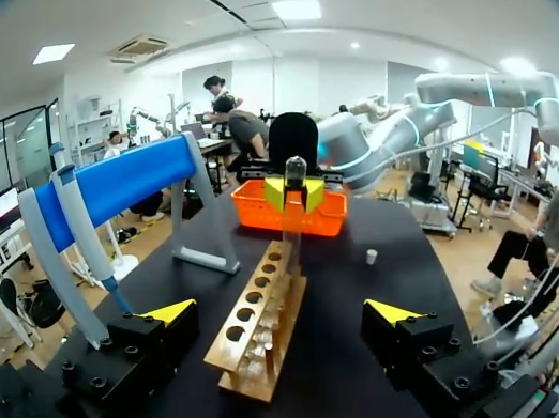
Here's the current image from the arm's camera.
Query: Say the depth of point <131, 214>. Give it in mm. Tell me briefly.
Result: The estimated depth of point <131, 214> from the camera is 2460mm.
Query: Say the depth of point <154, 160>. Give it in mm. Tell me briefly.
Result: The estimated depth of point <154, 160> from the camera is 281mm.
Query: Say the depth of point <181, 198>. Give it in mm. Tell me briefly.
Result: The estimated depth of point <181, 198> from the camera is 418mm.
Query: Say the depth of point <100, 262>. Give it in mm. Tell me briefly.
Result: The estimated depth of point <100, 262> from the camera is 165mm.
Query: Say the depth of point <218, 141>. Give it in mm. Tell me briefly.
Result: The estimated depth of point <218, 141> from the camera is 2326mm.
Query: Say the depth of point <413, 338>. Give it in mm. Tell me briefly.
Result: The estimated depth of point <413, 338> from the camera is 58mm.
